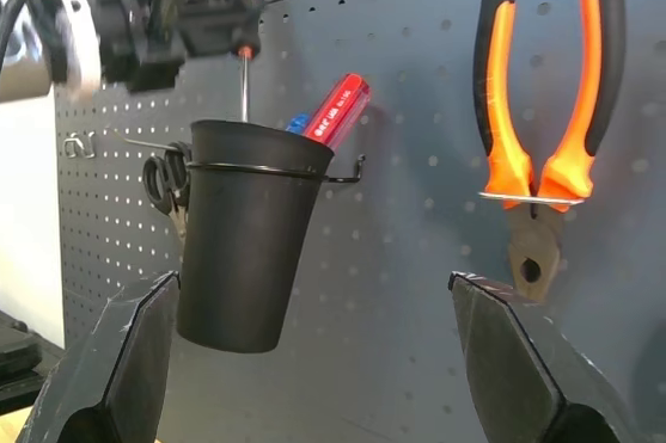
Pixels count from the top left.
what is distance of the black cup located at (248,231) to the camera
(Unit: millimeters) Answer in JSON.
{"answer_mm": 247}

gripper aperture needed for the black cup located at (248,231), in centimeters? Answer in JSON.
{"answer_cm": 6.5}

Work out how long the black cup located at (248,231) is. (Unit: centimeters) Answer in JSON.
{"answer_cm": 11.9}

